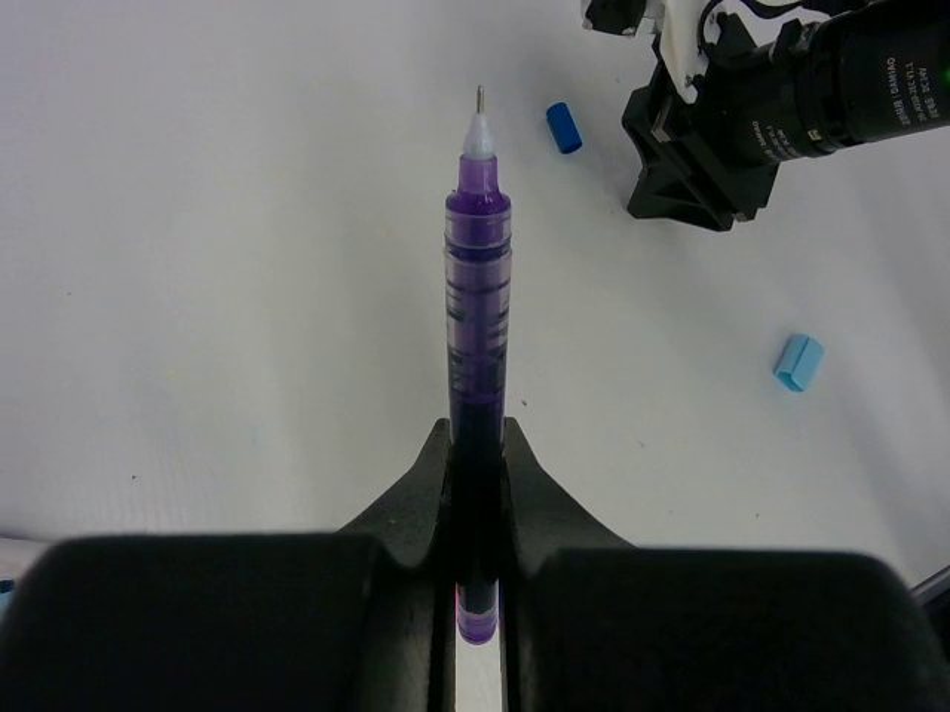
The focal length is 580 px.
(1) Approaching the dark purple pen seen at (477, 208) to sweep it apart from the light blue cap seen at (803, 355): come at it from the right or left, in camera terms?
Solution: right
(2) If I push the light blue cap seen at (803, 355) from its right side, will it move away from the centre or toward the centre of the photo?
Solution: toward the centre
(3) With y measured upward from the image's bottom edge, is the y of the dark purple pen seen at (477, 208) greater than the y of the light blue cap seen at (803, 355)?
Solution: yes
(4) With a depth crop keeping only points farther than some threshold, which of the dark purple pen seen at (477, 208) or the dark blue cap seen at (561, 125) could be kept while the other is removed?
Solution: the dark blue cap
